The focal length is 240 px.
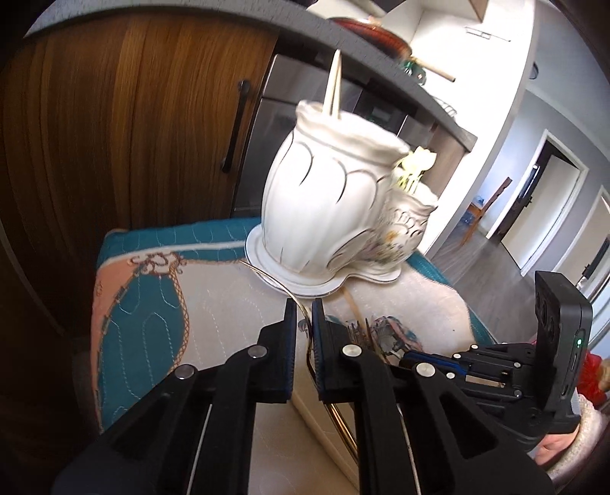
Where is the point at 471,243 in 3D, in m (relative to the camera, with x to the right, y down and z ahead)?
(1.974, -0.070, 2.209)

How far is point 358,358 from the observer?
72 mm

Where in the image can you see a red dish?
(373, 34)

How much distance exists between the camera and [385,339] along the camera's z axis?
8.18 inches

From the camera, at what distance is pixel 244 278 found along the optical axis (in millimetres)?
209

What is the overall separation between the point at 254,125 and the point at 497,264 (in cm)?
312.1

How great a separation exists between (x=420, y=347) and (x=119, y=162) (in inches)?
17.56

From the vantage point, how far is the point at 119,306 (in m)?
0.138

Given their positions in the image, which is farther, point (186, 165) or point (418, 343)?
point (186, 165)

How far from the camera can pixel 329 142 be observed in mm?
126

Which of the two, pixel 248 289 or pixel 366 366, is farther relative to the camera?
pixel 248 289

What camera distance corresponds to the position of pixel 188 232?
220 millimetres

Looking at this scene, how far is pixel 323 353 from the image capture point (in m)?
0.079

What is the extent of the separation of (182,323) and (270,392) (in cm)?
12.1

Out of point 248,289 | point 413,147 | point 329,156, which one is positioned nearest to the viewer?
point 329,156

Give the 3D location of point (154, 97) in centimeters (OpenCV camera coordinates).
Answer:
(-19.2, -19.8, 21.1)

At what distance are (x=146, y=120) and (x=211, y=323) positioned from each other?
0.905ft

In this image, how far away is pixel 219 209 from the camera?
406 millimetres
